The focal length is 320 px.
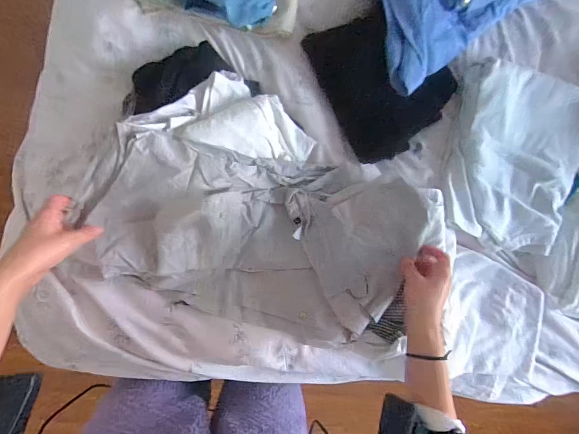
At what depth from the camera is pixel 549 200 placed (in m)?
0.581

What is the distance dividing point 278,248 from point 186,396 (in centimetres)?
29.1

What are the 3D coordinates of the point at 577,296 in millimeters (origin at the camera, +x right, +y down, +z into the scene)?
(551, 153, 616)

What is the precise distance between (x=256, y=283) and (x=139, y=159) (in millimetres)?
256

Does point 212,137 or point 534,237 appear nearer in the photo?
point 212,137

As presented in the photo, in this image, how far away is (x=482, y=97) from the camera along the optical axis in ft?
1.785

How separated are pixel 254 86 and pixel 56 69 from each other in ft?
0.995

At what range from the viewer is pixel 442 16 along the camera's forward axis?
51.5 cm

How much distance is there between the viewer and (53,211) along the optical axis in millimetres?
408

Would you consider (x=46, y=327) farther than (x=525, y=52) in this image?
No

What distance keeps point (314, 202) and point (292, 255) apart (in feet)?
0.307

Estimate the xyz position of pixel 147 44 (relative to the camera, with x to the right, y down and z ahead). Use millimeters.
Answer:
(-222, -270, 505)

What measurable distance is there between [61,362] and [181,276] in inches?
10.07

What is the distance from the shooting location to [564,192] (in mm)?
587

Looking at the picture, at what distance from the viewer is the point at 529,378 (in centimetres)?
59.3

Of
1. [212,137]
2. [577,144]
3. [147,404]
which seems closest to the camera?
[212,137]

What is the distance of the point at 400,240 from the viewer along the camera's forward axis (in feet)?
1.616

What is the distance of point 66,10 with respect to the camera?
48.8cm

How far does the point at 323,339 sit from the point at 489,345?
12.21 inches

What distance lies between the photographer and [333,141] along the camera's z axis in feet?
1.824

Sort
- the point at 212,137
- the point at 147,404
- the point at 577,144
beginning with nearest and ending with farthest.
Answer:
the point at 212,137
the point at 147,404
the point at 577,144

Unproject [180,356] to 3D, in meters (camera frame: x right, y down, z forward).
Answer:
(-0.173, 0.222, 0.512)

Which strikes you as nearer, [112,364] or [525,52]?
[112,364]
